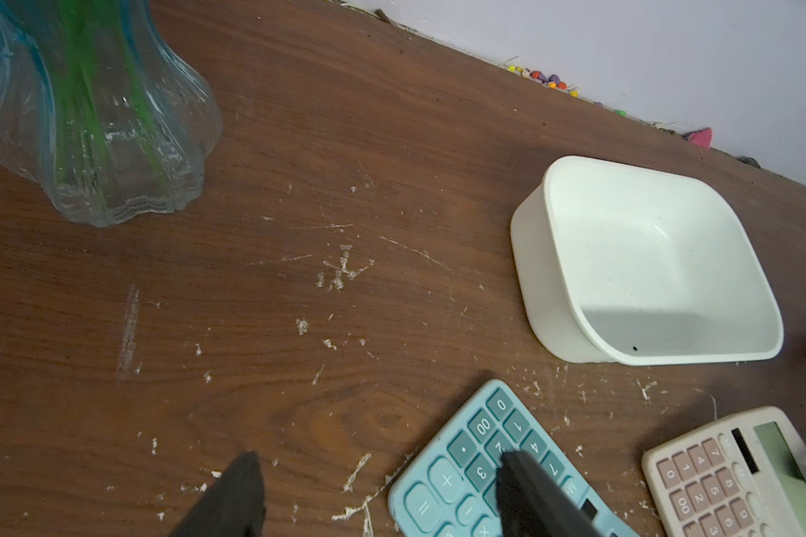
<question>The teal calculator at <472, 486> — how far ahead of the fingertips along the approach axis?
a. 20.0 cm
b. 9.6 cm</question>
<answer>b</answer>
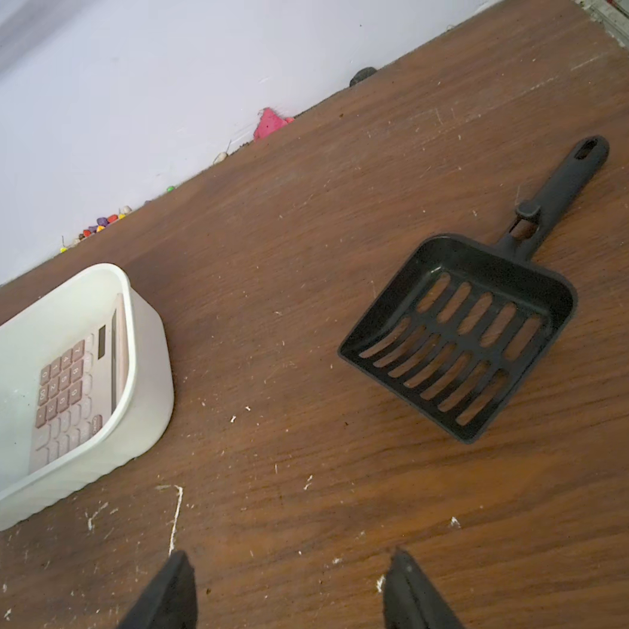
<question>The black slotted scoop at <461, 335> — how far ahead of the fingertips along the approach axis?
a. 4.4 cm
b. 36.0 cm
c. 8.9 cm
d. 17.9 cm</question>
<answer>d</answer>
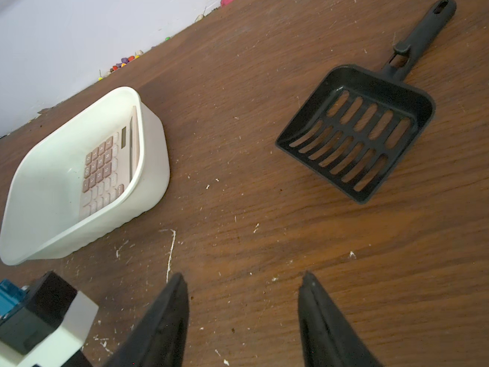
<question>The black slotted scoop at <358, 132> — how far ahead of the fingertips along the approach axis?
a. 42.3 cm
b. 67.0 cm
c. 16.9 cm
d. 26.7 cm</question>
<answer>c</answer>
